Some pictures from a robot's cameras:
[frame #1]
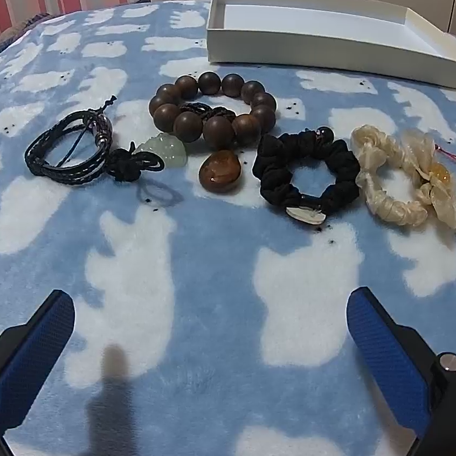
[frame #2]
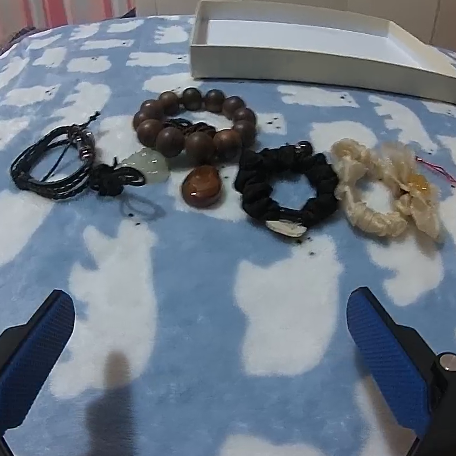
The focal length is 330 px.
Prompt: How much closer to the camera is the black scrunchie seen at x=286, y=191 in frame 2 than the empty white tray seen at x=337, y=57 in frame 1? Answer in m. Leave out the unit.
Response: 0.087

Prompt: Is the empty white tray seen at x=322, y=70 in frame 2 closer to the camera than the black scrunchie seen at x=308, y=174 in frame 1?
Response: No.

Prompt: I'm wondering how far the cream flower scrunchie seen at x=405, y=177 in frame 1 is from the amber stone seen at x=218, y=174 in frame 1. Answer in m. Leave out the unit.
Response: 0.125

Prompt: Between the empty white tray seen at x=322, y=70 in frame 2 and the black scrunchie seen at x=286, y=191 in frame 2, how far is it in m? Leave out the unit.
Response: 0.172

